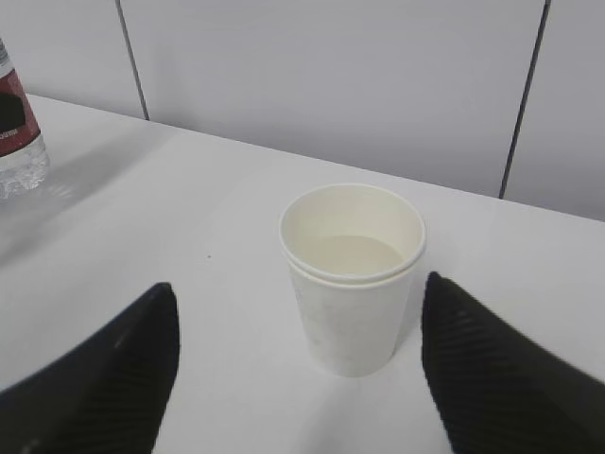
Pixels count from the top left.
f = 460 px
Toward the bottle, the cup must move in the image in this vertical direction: up.
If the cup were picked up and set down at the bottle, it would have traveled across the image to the left.
